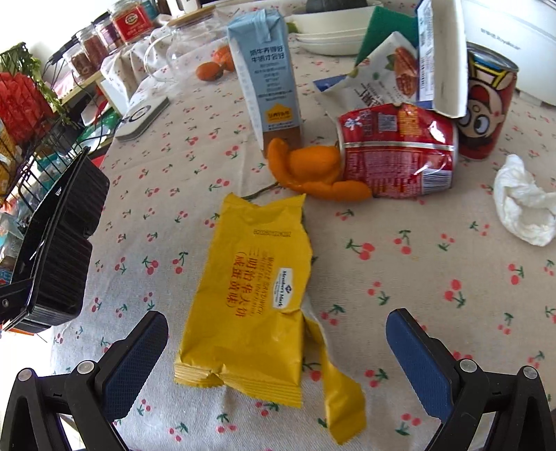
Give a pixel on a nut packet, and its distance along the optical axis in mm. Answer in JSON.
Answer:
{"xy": [379, 80], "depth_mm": 164}

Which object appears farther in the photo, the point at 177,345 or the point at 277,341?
the point at 177,345

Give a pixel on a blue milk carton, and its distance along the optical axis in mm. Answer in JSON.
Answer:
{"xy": [268, 76], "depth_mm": 147}

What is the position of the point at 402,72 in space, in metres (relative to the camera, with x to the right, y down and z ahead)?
(0.101, -0.131, 0.154)

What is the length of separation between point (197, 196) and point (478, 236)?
22.4 centimetres

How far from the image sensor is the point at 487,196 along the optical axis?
0.138 meters

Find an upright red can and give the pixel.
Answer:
[487, 104]

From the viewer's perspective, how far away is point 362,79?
165mm

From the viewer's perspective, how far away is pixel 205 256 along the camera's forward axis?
17.5cm

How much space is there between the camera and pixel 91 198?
126 millimetres

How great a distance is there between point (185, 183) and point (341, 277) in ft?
0.554

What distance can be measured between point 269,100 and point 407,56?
0.397ft

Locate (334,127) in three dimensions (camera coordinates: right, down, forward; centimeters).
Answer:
(5.5, -10.2, 22.2)

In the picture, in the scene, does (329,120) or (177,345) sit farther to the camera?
(329,120)

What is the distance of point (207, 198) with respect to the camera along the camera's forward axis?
0.207 meters

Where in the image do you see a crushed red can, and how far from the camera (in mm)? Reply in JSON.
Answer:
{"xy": [396, 153], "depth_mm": 138}

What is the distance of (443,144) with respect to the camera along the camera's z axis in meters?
0.125

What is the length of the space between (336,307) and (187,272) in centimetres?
10.6

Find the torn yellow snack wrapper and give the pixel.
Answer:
(257,278)

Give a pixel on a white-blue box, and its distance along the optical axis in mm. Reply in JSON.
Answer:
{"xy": [441, 52], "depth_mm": 95}

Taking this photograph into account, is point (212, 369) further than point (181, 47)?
No

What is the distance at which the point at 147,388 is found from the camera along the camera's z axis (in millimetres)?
127

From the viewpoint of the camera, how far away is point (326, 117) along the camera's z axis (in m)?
0.234
